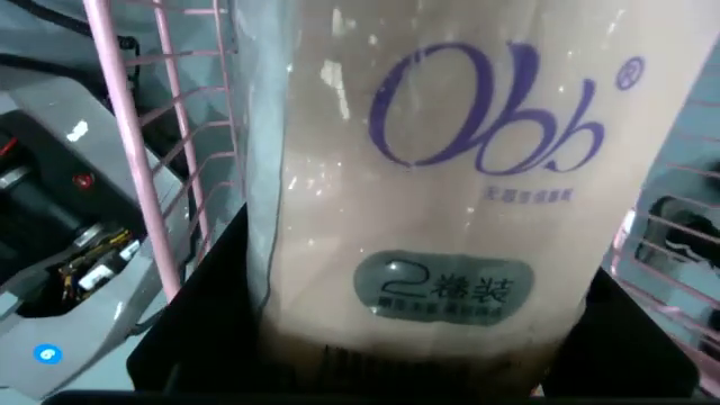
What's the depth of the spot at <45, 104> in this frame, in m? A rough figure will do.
0.55
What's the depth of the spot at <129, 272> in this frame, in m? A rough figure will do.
0.68
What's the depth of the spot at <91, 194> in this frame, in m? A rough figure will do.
0.63
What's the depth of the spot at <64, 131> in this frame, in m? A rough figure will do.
0.58
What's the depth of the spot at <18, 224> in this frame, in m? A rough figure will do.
0.62
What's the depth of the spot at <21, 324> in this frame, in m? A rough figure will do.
0.69
